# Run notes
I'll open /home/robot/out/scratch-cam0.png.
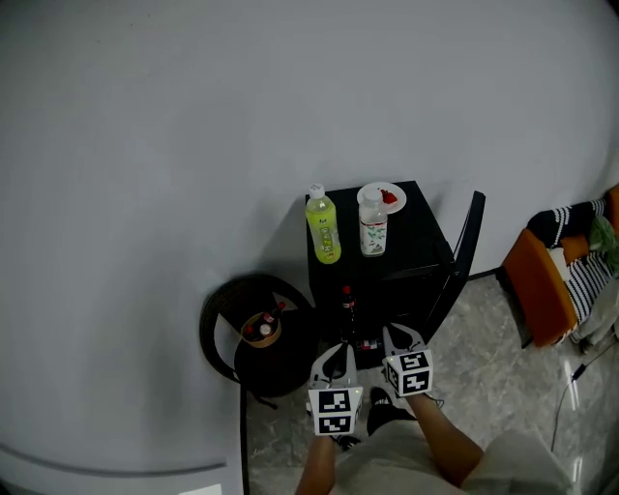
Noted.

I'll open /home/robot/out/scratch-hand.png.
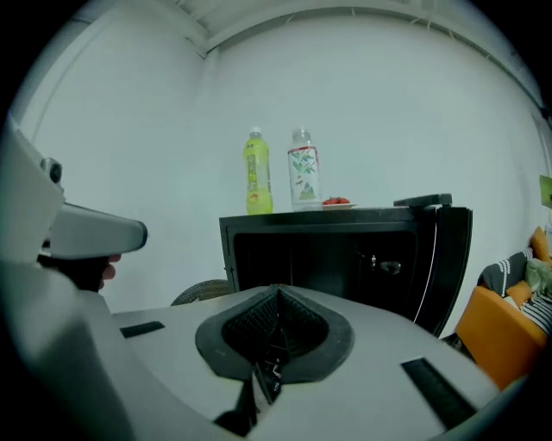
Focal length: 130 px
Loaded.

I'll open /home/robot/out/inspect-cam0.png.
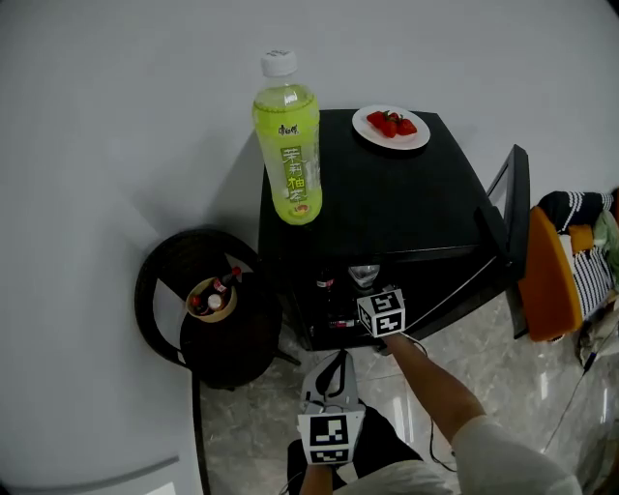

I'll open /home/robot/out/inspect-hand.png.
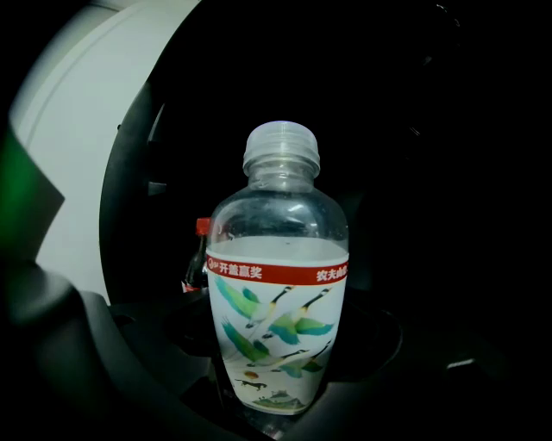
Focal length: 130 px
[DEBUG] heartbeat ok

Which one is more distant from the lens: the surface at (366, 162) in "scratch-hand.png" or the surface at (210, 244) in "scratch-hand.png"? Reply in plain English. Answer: It would be the surface at (210, 244) in "scratch-hand.png".
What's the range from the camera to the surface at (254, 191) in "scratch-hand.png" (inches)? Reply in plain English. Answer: Around 11.0 inches.
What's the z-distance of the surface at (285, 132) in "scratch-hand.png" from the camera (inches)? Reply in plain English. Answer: The surface at (285, 132) in "scratch-hand.png" sits about 22.8 inches away.
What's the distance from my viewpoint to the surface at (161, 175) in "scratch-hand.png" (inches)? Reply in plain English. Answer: Looks like 22.7 inches.
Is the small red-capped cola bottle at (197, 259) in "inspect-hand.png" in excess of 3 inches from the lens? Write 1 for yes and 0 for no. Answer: 1
